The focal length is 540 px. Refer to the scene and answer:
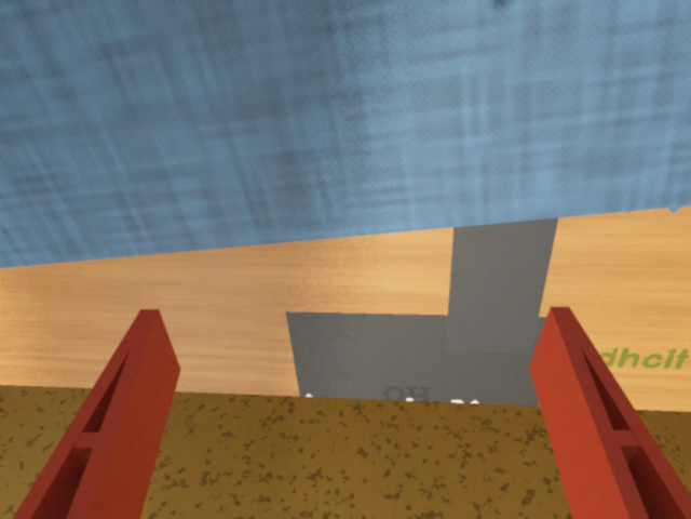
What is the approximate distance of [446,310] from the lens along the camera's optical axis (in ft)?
0.771

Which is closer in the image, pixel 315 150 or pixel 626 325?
pixel 315 150

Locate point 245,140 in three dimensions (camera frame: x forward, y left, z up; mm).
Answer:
(193, 36, 42)

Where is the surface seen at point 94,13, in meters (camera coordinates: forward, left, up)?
(0.172, 0.080, 0.078)

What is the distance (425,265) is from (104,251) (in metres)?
0.136

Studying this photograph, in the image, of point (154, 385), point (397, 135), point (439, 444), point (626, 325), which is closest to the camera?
point (154, 385)

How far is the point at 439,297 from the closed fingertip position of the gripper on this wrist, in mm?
134

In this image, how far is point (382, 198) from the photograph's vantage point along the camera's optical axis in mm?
202

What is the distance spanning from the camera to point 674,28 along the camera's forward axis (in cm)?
15.9

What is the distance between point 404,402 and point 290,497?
0.161 meters

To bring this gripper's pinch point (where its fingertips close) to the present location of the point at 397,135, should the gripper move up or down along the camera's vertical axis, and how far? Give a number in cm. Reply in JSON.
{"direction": "up", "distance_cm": 5.8}

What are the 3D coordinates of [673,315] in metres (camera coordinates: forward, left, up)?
(0.224, -0.135, -0.023)

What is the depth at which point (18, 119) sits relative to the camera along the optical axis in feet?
0.647

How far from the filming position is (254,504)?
1.719 ft

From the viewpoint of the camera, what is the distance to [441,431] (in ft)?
1.891

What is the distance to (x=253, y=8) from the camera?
6.56 inches

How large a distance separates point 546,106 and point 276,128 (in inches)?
3.55

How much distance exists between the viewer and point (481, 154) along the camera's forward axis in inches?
7.39

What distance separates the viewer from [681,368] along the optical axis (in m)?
0.242

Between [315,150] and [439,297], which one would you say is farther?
[439,297]

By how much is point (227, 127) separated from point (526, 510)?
0.467m

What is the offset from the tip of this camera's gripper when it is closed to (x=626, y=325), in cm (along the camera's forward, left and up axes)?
(12.7, -11.8, -1.3)

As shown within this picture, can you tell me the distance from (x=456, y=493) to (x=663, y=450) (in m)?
0.216

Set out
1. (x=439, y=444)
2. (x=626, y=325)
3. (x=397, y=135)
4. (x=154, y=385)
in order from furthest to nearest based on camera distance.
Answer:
(x=439, y=444) > (x=626, y=325) > (x=397, y=135) > (x=154, y=385)

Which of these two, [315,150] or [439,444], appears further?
[439,444]

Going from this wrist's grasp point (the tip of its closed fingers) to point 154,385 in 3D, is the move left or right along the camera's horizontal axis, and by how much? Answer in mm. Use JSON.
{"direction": "left", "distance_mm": 35}
